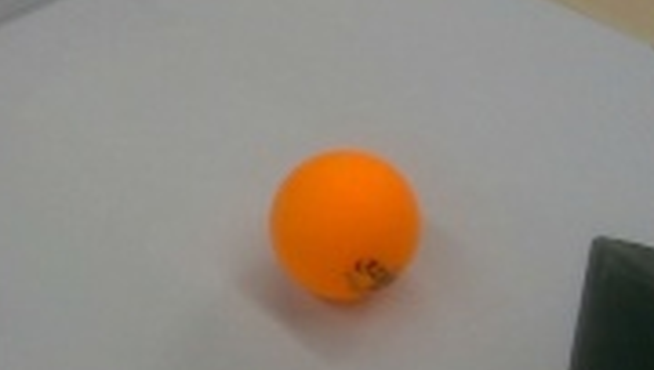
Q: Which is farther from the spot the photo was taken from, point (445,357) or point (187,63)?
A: Point (187,63)
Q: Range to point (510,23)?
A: 33.4 cm
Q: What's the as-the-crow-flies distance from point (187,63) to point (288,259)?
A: 12.0 cm
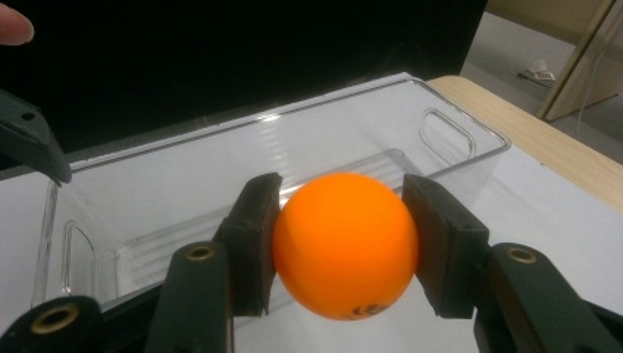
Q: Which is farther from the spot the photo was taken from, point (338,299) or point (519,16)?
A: Point (519,16)
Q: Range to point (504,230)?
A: 23.8 cm
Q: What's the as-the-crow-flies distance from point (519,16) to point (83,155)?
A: 196.3 cm
